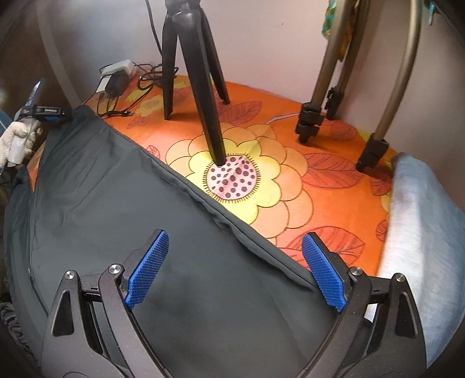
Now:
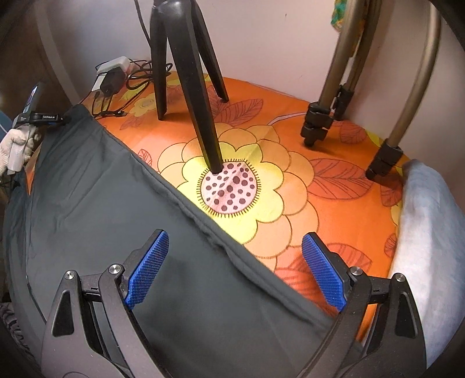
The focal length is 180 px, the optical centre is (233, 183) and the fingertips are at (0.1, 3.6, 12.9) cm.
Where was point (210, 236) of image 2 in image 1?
[217, 217]
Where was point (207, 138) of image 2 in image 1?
[213, 133]
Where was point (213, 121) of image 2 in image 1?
[217, 119]
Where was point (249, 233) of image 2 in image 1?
[251, 216]
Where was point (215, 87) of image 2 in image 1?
[218, 90]
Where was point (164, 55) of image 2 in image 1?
[174, 59]
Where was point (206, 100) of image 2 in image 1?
[212, 100]
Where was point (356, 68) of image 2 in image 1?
[346, 71]
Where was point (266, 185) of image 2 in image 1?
[265, 175]
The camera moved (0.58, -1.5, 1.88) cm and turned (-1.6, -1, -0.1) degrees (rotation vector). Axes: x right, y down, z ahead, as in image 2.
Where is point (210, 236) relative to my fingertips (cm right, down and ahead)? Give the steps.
Same point in image 1: (217, 217)
Lens distortion: small
With the camera's turn undone = (217, 217) rotated by (1.6, 1, 0.1) degrees = (220, 212)
Parallax in y = 212 - 236 = -24 px
Pixels from centre = 212 - 183 = 29 px
Depth = (focal length * move down - pixels from centre * move ahead) / parallax = (180 * (-1.5) - 29 * 1.88) / (-24) = (-270 - 54.52) / (-24) = -324.52 / (-24) = 13.5 cm
Right of the camera = (x - centre x) * depth / focal length = (210 - 233) * 13.5 / 180 = -1.7 cm
Down from the camera = (y - centre y) * depth / focal length = (236 - 183) * 13.5 / 180 = 4.0 cm
From the fingertips = (right, down, depth) - fingertips = (-1.7, 4.0, 13.5) - (0.1, 3.6, 12.9) = (-1.8, 0.4, 0.6) cm
Between the fingers? yes
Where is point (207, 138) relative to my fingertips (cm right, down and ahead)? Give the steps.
Same point in image 1: (213, 133)
Lens distortion: too large to triangulate
Estimated depth ~ 15.1 cm
Right of the camera = (x - centre x) * depth / focal length = (207 - 233) * 15.1 / 180 = -2.2 cm
Down from the camera = (y - centre y) * depth / focal length = (138 - 183) * 15.1 / 180 = -3.8 cm
From the fingertips = (right, down, depth) - fingertips = (-2.2, -3.8, 15.1) - (0.1, 3.6, 12.9) = (-2.3, -7.4, 2.2) cm
Between the fingers? no
